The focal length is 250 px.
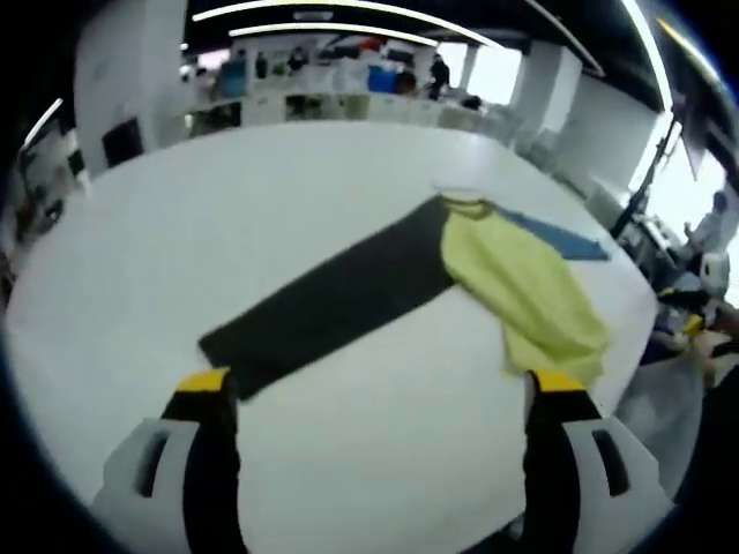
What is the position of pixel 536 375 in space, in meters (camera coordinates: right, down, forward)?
(0.069, 0.046, 0.085)

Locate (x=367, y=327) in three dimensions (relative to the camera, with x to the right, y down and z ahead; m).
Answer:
(-0.013, 0.062, 0.263)

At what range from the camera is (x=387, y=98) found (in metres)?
1.892

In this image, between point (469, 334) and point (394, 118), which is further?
point (394, 118)

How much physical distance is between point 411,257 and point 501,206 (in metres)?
0.346

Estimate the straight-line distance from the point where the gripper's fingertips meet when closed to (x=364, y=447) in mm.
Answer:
119

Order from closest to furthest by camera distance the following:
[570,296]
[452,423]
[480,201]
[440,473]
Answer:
[440,473], [452,423], [570,296], [480,201]

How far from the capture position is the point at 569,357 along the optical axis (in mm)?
239

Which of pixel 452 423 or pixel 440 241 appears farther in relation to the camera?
pixel 440 241

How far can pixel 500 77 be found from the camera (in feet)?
11.323

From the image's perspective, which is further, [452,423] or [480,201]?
[480,201]

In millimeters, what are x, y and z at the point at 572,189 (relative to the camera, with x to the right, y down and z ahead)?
(3703, -1551, 3454)

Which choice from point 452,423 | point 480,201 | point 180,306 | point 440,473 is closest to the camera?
point 440,473

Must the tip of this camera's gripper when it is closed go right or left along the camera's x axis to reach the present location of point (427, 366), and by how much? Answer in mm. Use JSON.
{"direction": "right", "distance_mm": 54}

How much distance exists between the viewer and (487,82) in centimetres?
375.5

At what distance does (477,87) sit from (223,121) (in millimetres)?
5056

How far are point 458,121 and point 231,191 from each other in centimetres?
269.2

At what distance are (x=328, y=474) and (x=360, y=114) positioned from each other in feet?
8.689

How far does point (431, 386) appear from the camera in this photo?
0.746 ft

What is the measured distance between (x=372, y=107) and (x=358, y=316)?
228.2 centimetres

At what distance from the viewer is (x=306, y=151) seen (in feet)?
1.897

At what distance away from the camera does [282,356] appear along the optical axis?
22.2 centimetres

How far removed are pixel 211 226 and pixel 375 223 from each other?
0.912ft

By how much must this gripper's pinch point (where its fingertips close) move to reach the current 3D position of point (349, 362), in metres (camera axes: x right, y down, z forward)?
(-0.028, 0.042, 0.108)

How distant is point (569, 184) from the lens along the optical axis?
3.526 meters

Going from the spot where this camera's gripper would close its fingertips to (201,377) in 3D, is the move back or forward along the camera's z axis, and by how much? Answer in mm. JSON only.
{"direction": "back", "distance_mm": 52}

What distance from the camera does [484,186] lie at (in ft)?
1.953
